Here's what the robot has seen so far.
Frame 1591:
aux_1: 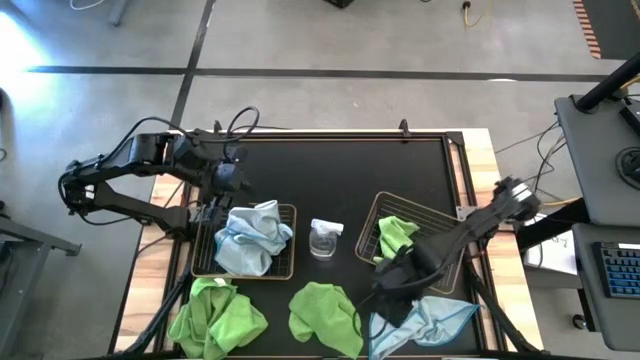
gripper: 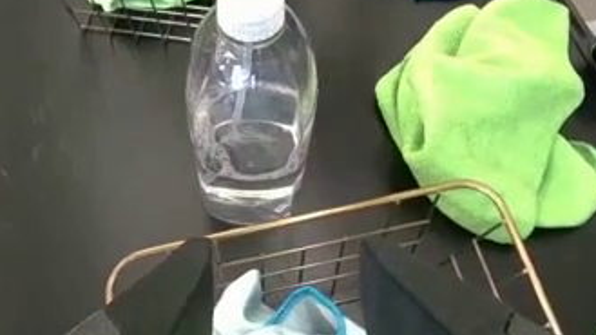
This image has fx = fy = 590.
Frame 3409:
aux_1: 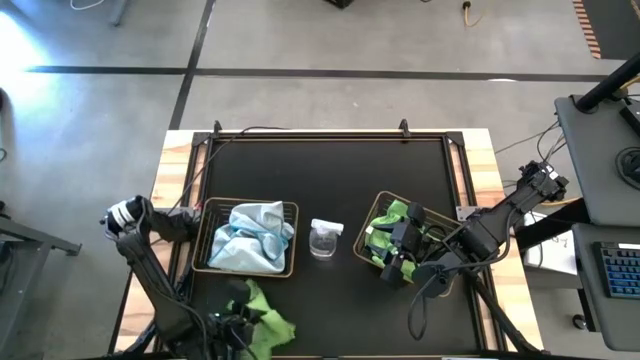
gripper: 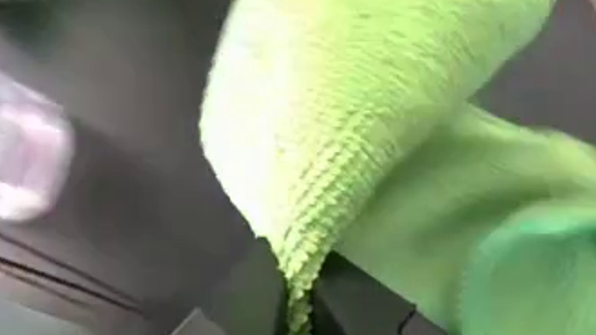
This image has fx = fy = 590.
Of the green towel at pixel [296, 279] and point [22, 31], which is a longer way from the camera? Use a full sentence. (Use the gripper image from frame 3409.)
Checking the green towel at pixel [296, 279] against point [22, 31], the farther from the camera turns out to be point [22, 31].
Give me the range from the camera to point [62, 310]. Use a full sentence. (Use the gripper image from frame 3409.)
The depth of point [62, 310] is 11.4 in.
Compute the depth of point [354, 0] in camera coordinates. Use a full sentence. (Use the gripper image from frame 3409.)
Point [354, 0] is at a depth of 4.7 in.
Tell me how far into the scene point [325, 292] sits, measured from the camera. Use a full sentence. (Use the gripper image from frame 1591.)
From the lens, point [325, 292] is about 16.9 in away.
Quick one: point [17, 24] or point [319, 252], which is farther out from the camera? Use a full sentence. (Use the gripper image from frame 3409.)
Of point [319, 252] and point [17, 24], the one with the larger depth is point [17, 24].
